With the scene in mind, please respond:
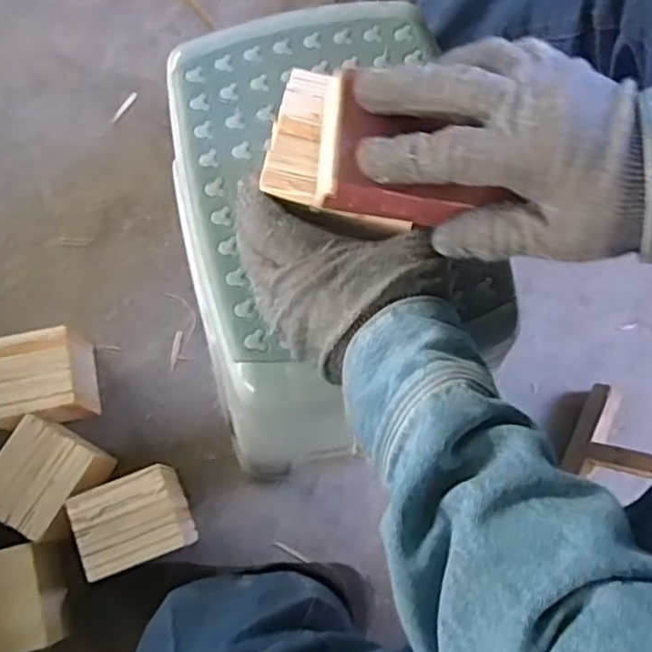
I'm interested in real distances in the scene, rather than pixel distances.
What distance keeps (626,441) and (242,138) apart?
0.518 m

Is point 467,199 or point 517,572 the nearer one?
point 517,572

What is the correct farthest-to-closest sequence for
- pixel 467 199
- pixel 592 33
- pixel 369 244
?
pixel 592 33 → pixel 369 244 → pixel 467 199

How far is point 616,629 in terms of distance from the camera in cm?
24.3

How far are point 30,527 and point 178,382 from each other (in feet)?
0.687

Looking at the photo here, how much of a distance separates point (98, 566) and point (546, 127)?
0.544 m

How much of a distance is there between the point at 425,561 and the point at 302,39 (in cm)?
40.6

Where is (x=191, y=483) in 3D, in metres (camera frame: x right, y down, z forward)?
(-0.145, 0.170, 0.743)

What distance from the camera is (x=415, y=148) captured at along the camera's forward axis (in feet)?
1.126

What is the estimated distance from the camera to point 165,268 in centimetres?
79.6

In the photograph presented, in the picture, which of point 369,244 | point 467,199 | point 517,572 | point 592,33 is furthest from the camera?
point 592,33

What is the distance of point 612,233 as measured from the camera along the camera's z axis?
1.106 ft

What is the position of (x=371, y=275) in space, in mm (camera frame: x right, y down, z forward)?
(26, -28, 389)

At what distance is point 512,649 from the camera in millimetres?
244

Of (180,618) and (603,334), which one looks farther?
(603,334)

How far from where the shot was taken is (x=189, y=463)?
0.750 metres

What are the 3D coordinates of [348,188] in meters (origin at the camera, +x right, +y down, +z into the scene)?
(0.012, -0.072, 0.361)

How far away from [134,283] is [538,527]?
0.613m

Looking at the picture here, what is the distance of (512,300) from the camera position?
0.488 meters

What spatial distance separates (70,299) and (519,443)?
0.617 m

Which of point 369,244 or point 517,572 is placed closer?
point 517,572

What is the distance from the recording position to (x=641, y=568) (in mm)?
260

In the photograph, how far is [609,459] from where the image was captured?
0.704 meters
